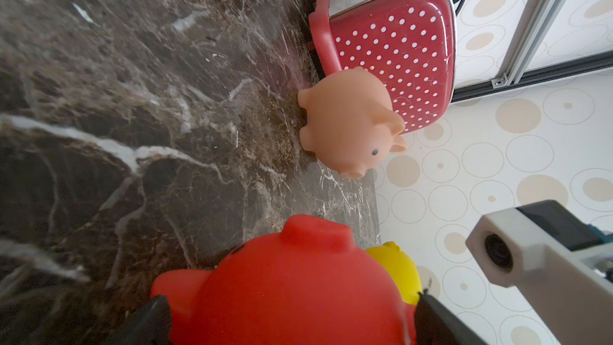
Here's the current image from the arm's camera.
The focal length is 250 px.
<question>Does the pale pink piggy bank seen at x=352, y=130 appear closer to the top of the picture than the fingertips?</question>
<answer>yes</answer>
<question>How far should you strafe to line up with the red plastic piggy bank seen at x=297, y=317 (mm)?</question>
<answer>right by 2 mm</answer>
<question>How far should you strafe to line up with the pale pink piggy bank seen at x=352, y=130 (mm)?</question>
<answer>right by 65 mm</answer>
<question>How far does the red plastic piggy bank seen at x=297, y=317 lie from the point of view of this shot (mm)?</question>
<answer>81 mm</answer>
